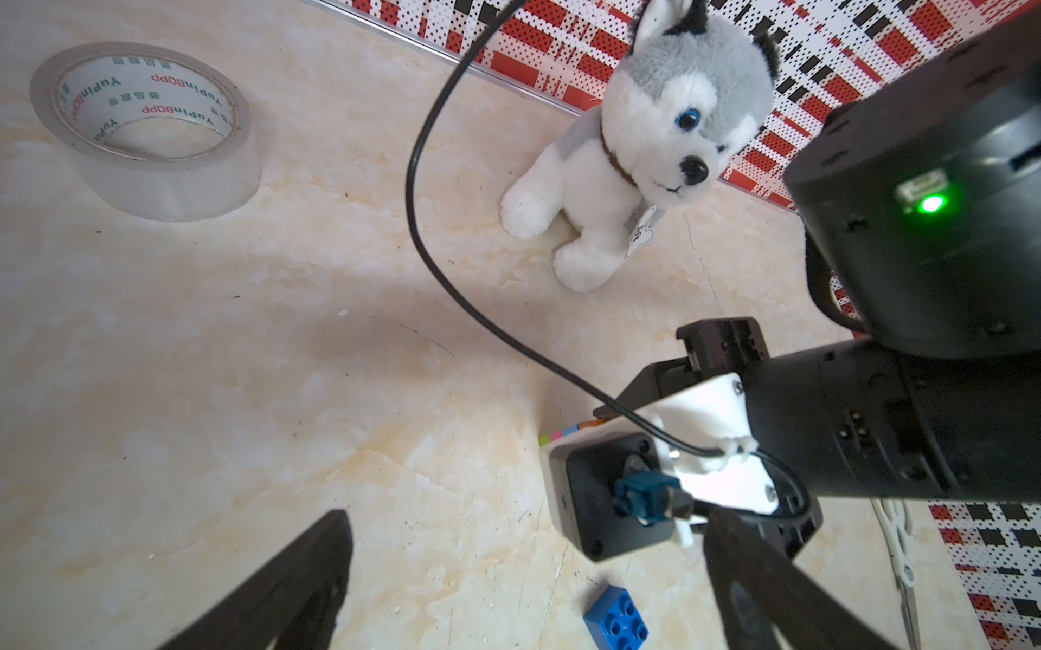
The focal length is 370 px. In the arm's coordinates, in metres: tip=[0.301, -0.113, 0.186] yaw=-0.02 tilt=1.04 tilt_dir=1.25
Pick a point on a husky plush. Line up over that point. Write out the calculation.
Husky plush: pixel (641, 154)
Going straight down, the gripper lands at: (404, 531)
Gap right in the image ≈ 0.107 m
Gap up in the image ≈ 0.224 m
Image right, in the arm's axes = (cos(yaw), sin(yaw)) = (cos(-0.02), sin(-0.02)) = (1.000, -0.020)
Image up, in the arm's axes = (-sin(yaw), cos(yaw)) = (0.020, 1.000)
Move = gap right · image right + gap up · image up = 0.107 · (1.000, -0.020) + 0.224 · (0.020, 1.000) = (0.111, 0.222) m
New position = tip + move = (0.301, -0.113) + (0.111, 0.222) = (0.412, 0.109) m
Distance to move = √(0.111² + 0.222²) = 0.248 m
Lined up before the move (within 0.02 m)? 0.248 ≥ 0.02, so no
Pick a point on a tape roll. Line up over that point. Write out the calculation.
Tape roll: pixel (99, 86)
Going straight down, the gripper lands at: (404, 531)
Gap right in the image ≈ -0.225 m
Gap up in the image ≈ 0.227 m
Image right, in the arm's axes = (cos(yaw), sin(yaw)) = (cos(-0.02), sin(-0.02)) = (1.000, -0.020)
Image up, in the arm's axes = (-sin(yaw), cos(yaw)) = (0.020, 1.000)
Move = gap right · image right + gap up · image up = -0.225 · (1.000, -0.020) + 0.227 · (0.020, 1.000) = (-0.220, 0.232) m
New position = tip + move = (0.301, -0.113) + (-0.220, 0.232) = (0.081, 0.119) m
Distance to move = √((-0.220)² + 0.232²) = 0.320 m
Lined up before the move (within 0.02 m)? 0.320 ≥ 0.02, so no
